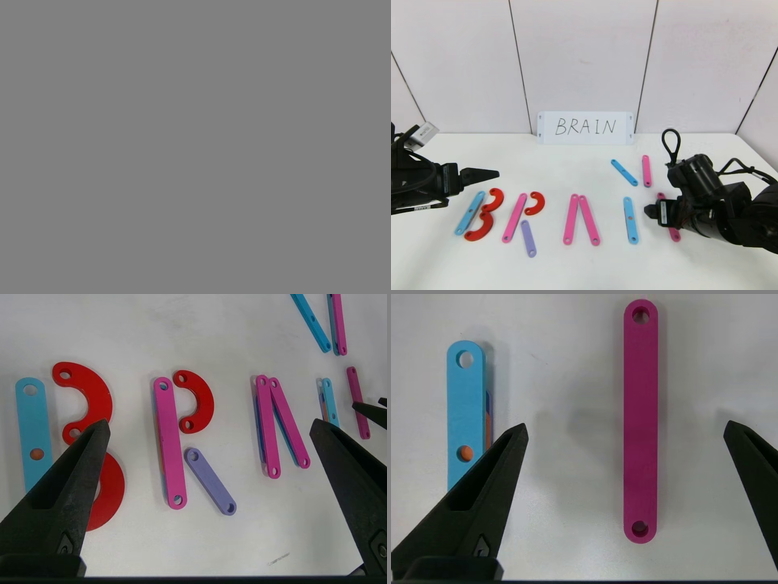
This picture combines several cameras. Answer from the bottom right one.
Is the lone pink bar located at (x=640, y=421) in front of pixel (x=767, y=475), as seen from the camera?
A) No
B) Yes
A
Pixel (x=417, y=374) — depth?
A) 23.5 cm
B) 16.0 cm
B
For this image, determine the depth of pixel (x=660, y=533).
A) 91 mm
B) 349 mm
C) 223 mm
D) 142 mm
D
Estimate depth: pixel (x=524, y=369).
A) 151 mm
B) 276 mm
A
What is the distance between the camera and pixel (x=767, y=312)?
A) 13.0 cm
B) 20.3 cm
A
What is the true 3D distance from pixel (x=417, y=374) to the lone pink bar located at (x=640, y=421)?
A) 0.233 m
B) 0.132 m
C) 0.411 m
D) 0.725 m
B
